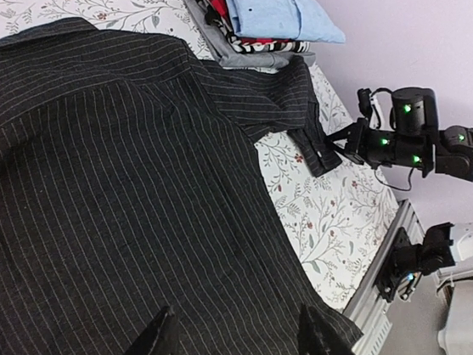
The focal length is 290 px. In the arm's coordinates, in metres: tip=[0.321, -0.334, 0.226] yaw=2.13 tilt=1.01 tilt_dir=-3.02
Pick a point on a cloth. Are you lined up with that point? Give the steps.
Cloth: pixel (120, 205)
Going straight down, the gripper lands at: (119, 297)
Error right in the picture ≈ -0.009 m
Error up in the picture ≈ 0.097 m
Picture right, in the arm's axes = (cos(yaw), sin(yaw)) = (cos(2.13), sin(2.13)) = (-0.531, 0.848)
Picture up, in the arm's axes = (-sin(yaw), cos(yaw)) = (-0.848, -0.531)
Move = error right · picture right + error up · picture up = -0.009 · (-0.531, 0.848) + 0.097 · (-0.848, -0.531) = (-0.077, -0.059) m
Goal = tip + move = (0.321, -0.334) + (-0.077, -0.059) = (0.244, -0.393) m
Length of the move = √((-0.077)² + (-0.059)²) = 0.097 m
Lined up (within 0.02 m)? 0.097 ≥ 0.02, so no
